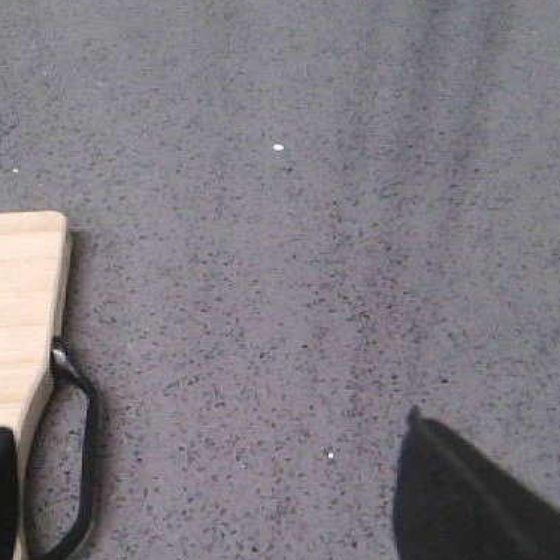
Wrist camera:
- Is the gap between the fingertips and the black strap handle at (90, 462) smaller than 10 cm?
A. No B. Yes
- A
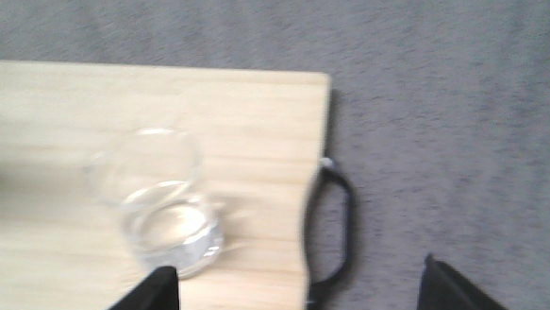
- Is the gap between the fingertips and the black loop handle at (334, 228) smaller than 6 cm?
A. No B. Yes
- A
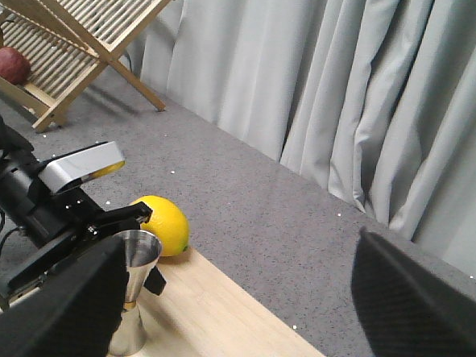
- Is the gap between the fingertips and the yellow lemon smaller than 70 cm?
A. No B. Yes
- B
